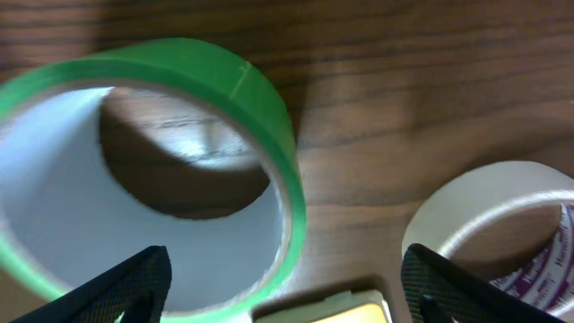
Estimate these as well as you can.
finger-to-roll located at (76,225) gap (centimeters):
7.5
